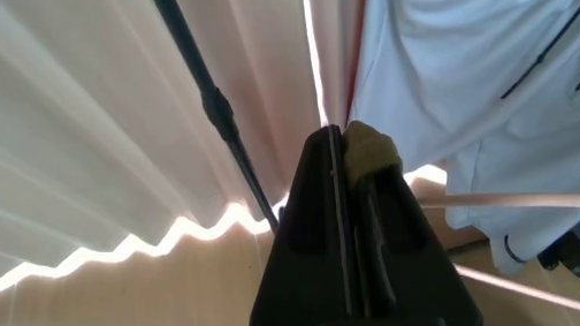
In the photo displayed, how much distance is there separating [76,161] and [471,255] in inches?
43.50

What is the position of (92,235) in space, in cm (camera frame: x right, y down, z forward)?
(-59.7, 22.0, 119.2)

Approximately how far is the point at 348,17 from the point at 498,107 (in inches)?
11.11

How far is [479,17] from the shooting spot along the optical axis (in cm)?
48.7

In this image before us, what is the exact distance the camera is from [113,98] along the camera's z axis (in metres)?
0.687

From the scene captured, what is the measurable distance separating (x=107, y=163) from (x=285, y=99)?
0.471 meters

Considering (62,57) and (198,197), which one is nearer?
(62,57)

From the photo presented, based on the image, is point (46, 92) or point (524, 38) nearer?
point (524, 38)

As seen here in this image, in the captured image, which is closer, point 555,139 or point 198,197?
point 555,139

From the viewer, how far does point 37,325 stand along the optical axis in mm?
1281

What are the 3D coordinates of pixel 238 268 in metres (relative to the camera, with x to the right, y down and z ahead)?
(-0.166, 0.347, 1.265)

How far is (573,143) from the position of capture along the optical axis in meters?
0.545

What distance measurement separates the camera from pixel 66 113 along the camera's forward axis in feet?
2.528

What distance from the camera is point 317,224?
0.311ft

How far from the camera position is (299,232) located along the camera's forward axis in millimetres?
93

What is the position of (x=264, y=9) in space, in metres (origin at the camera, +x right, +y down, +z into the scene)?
(-0.041, -0.248, 0.612)

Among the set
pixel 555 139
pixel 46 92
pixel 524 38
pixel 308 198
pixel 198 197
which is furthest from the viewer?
pixel 198 197

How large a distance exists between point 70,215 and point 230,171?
0.433 m

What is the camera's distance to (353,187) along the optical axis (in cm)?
11.0

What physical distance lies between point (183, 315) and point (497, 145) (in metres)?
1.033

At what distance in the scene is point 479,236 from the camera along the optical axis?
45.55 inches

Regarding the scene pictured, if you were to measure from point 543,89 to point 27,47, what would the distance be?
73.0 centimetres

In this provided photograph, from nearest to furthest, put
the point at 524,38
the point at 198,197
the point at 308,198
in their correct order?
1. the point at 308,198
2. the point at 524,38
3. the point at 198,197
